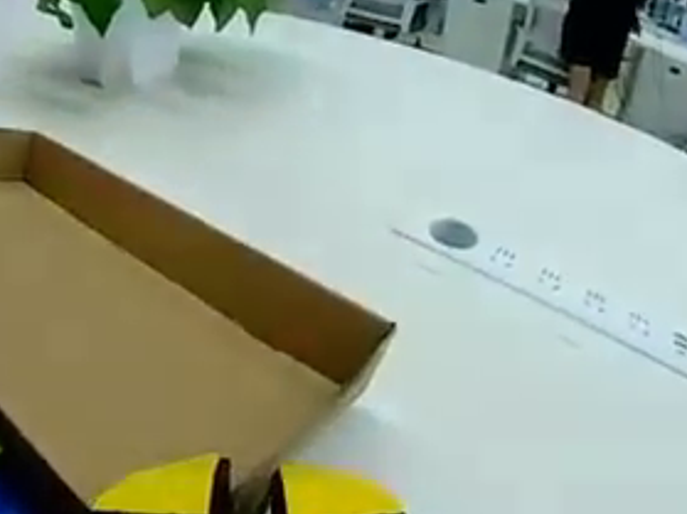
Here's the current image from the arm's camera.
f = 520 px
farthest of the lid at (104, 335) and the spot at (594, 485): the spot at (594, 485)
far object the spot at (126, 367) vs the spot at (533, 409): the spot at (533, 409)
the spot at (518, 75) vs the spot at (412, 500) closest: the spot at (412, 500)
